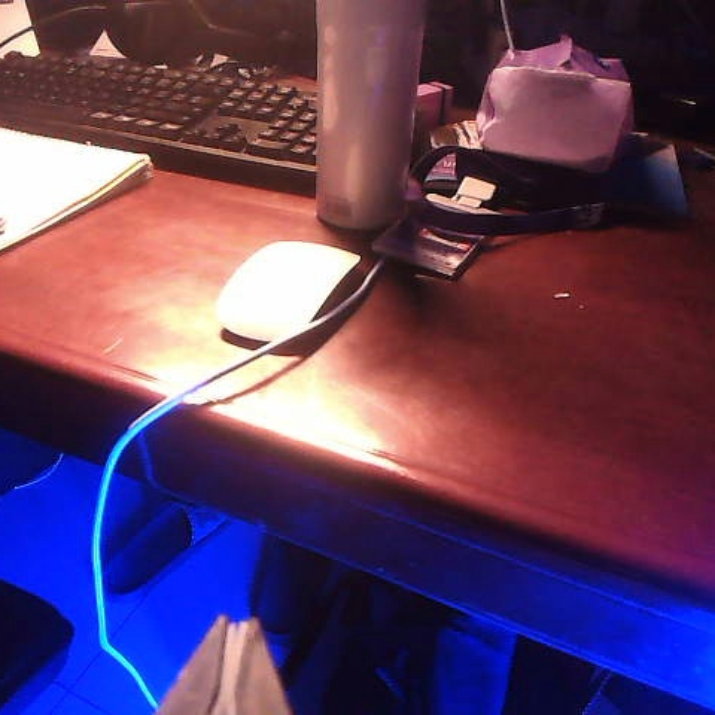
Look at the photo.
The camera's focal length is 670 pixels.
(1) Would the gripper still be short of the white mouse at pixel [288, 291] after advancing 20 cm in the direction it points? Reply YES or NO.
Solution: YES
